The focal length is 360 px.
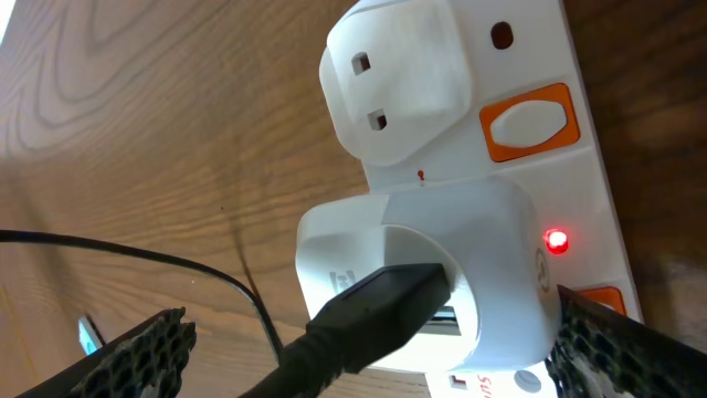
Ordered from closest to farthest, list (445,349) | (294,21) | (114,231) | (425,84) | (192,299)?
(445,349) → (425,84) → (294,21) → (192,299) → (114,231)

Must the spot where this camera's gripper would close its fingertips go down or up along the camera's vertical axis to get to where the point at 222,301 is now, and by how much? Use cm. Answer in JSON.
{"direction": "down", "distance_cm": 3.8}

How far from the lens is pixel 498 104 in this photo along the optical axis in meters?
0.094

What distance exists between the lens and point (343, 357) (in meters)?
0.055

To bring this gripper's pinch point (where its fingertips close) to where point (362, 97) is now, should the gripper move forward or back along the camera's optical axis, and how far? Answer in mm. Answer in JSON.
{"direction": "forward", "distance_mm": 20}

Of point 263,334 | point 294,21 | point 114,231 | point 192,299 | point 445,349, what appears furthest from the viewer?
point 114,231

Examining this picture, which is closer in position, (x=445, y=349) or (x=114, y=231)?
(x=445, y=349)

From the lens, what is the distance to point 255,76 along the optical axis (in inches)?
7.11

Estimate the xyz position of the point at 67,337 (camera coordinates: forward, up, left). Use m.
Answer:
(0.573, -0.227, 0.456)

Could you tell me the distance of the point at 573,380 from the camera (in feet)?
0.270

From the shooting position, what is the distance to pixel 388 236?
8.3 centimetres

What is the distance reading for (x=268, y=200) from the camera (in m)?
0.197

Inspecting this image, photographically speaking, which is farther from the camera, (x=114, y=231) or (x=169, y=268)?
(x=114, y=231)

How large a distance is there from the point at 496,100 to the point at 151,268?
0.315 metres

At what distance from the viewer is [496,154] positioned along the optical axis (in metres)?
0.097

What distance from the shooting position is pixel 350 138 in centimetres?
11.9

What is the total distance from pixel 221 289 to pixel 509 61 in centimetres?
22.6

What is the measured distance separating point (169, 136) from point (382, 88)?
0.189 m

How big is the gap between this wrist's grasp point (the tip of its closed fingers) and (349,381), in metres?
0.115

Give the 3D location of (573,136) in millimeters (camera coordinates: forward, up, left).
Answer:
(90, 15, -57)

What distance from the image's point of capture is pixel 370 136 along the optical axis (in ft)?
0.381

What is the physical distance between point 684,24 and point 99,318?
1.858 ft

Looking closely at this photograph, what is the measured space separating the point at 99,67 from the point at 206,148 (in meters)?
0.147

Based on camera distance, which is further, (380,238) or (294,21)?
(294,21)

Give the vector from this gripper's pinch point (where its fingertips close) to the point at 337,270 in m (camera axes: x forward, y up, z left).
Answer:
(0.001, 0.015, 0.003)

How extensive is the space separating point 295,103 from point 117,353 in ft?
0.412

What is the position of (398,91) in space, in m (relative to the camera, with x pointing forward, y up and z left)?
(0.107, 0.032, -0.014)
